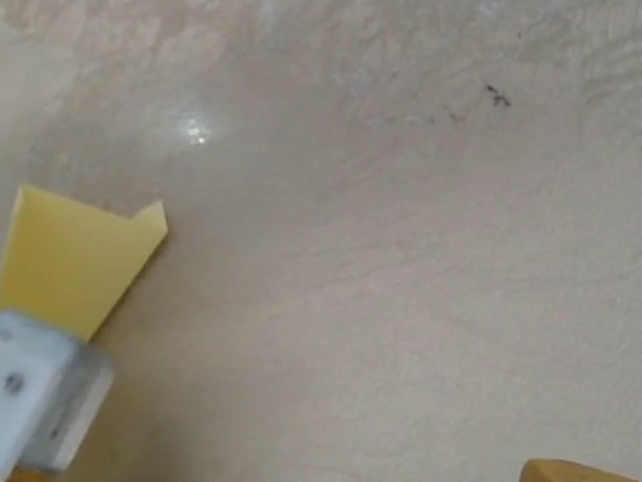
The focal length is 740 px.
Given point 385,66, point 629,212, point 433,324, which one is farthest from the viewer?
point 385,66

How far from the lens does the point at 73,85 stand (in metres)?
0.394

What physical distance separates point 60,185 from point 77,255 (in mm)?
58

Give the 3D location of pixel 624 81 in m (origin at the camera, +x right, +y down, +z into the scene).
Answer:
(0.101, -0.054, 0.255)

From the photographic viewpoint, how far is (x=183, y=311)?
325mm

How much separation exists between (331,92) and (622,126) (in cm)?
11.5

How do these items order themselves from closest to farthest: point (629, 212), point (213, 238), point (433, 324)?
1. point (629, 212)
2. point (433, 324)
3. point (213, 238)

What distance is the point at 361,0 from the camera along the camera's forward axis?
31.4 cm

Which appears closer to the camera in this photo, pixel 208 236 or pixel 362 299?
pixel 362 299

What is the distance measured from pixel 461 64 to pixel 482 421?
0.432 feet

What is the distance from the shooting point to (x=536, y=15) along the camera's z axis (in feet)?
0.901

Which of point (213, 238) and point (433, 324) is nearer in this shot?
point (433, 324)

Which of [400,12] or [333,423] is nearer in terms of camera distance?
[333,423]

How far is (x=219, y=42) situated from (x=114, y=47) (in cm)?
7.2

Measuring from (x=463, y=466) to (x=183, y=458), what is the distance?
0.396 feet

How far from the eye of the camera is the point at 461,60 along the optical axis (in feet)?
0.936

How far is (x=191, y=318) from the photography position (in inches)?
12.69

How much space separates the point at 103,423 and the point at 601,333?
0.716 feet

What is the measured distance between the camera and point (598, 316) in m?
0.244

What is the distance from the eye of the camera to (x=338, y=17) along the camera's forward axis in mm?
317

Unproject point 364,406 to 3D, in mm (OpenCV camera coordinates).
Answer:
(16, 61, 275)

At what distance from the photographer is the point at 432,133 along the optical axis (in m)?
0.285

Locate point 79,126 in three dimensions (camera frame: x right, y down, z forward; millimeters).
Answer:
(-131, -62, 386)
